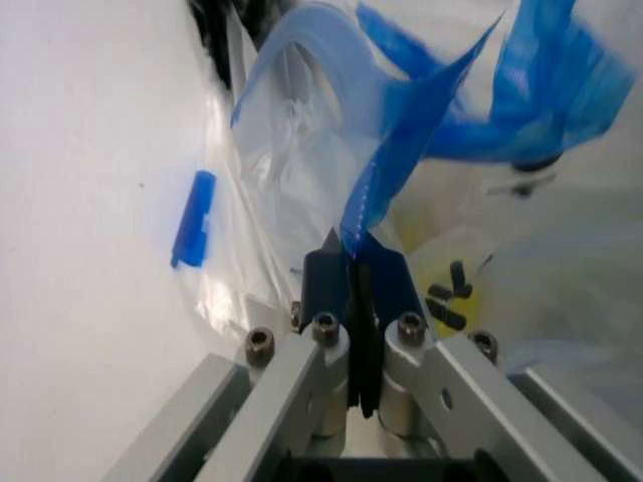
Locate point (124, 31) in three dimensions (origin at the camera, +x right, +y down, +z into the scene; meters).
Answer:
(-0.141, -0.114, 0.231)

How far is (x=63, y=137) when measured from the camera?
22.7 centimetres

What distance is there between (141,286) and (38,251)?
2.75 inches

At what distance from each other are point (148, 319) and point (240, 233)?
0.389 feet

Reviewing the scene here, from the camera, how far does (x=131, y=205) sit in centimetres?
25.4

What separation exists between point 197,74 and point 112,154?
79 millimetres

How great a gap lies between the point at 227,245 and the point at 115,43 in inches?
5.35

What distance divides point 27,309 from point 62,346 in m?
0.032

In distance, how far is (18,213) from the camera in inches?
8.82

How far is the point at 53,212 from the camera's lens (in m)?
0.233

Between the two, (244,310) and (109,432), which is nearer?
(244,310)

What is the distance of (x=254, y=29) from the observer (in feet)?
0.778

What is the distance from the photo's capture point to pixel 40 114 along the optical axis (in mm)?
219

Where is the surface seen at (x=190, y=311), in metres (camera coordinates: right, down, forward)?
(-0.117, 0.047, 0.292)

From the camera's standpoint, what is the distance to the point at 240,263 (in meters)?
0.226

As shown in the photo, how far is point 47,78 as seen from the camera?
0.712 ft

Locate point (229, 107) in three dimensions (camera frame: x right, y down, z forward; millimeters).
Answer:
(-70, -77, 247)

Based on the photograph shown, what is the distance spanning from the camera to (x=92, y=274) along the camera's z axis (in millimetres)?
251

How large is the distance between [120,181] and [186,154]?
0.051 meters
